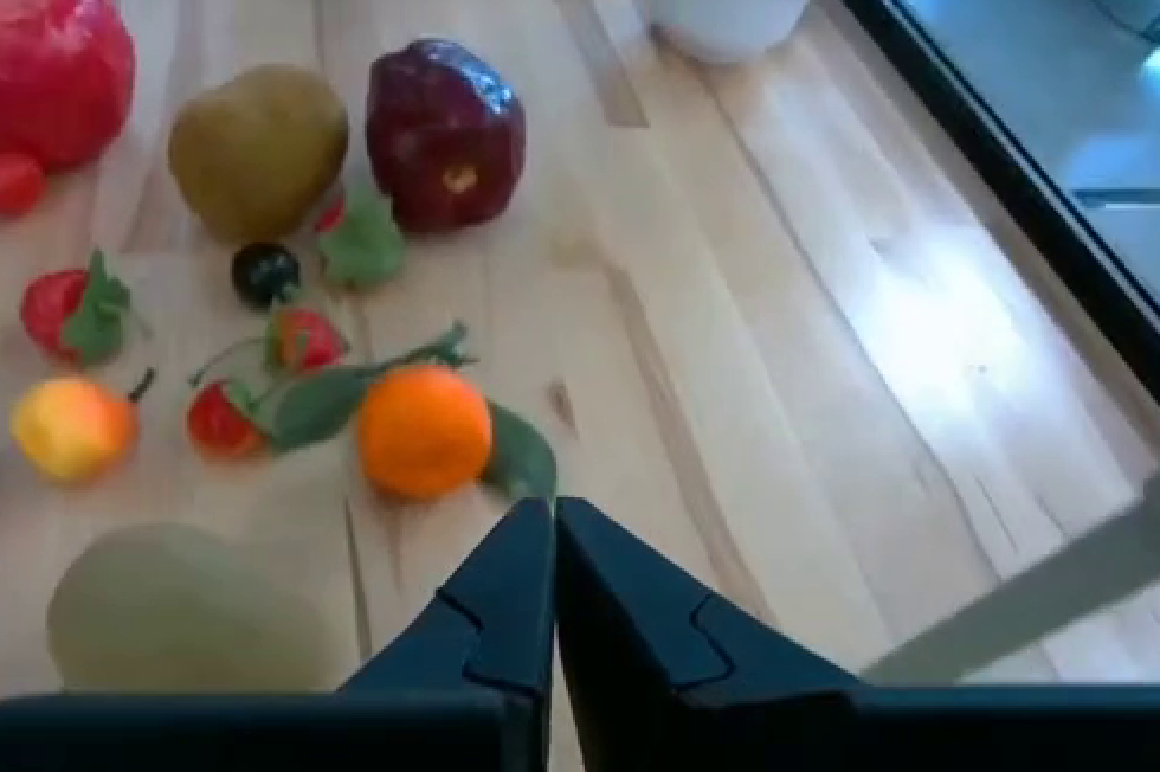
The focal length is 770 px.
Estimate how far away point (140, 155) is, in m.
0.33
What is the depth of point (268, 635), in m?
0.19
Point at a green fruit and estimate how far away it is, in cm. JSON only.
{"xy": [171, 623], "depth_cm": 18.5}
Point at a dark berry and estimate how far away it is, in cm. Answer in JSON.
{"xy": [266, 266], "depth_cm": 28.1}
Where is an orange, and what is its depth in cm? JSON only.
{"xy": [422, 415], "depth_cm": 23.5}
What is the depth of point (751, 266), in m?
0.35
